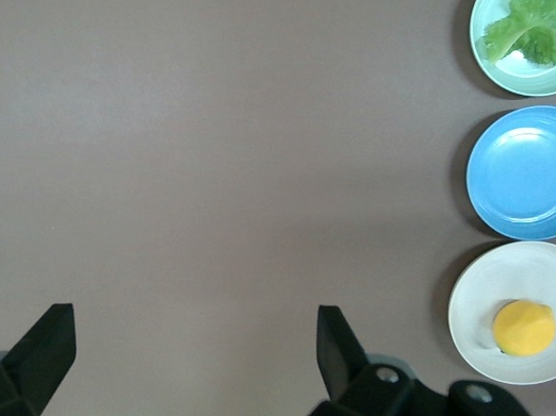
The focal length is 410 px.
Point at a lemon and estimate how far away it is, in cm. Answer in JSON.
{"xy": [524, 327], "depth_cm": 59.3}
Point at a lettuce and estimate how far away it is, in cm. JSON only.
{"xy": [529, 30], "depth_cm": 57.9}
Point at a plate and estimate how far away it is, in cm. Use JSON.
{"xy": [520, 269], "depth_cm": 62.1}
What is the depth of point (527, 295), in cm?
62.6
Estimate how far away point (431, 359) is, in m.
0.65
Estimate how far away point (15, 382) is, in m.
0.11
